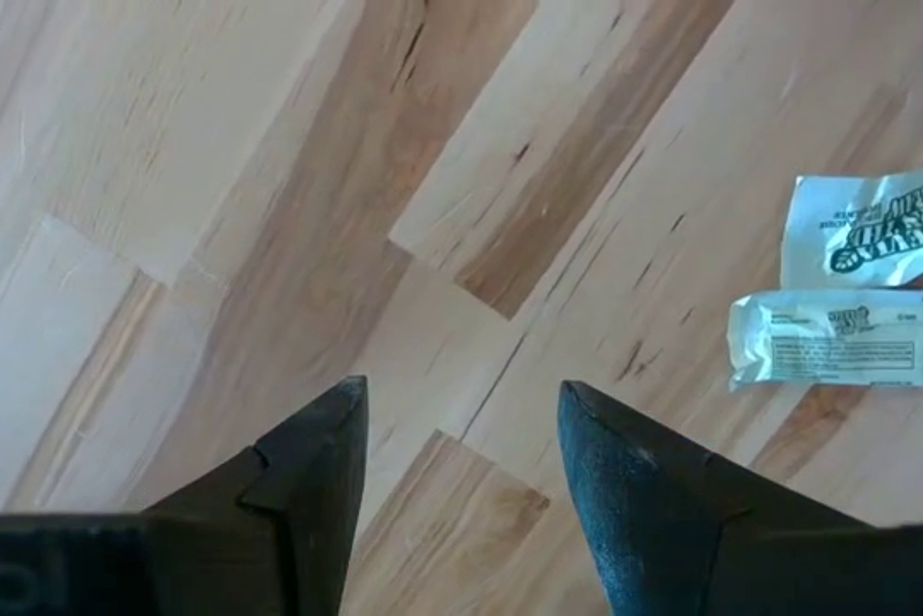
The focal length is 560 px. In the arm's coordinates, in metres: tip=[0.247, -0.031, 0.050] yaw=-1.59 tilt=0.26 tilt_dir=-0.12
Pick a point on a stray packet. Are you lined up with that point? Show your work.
Stray packet: pixel (848, 336)
Going straight down, the gripper lands at: (450, 359)
Offset right in the picture ≈ 0.116 m
Offset up in the picture ≈ 0.007 m
Picture right, in the arm's axes = (cos(yaw), sin(yaw)) = (cos(-1.59), sin(-1.59)) = (-0.019, -1.000)
Picture up, in the arm's axes = (-sin(yaw), cos(yaw)) = (1.000, -0.019)
Move = offset right × picture right + offset up × picture up = 0.116 × (-0.019, -1.000) + 0.007 × (1.000, -0.019) = (0.005, -0.116) m
New position = tip + move = (0.247, -0.031) + (0.005, -0.116) = (0.252, -0.147) m
Length of the move = √(0.005² + (-0.116)²) = 0.116 m
Lined up (within 0.02 m)? 0.116 ≥ 0.02, so no
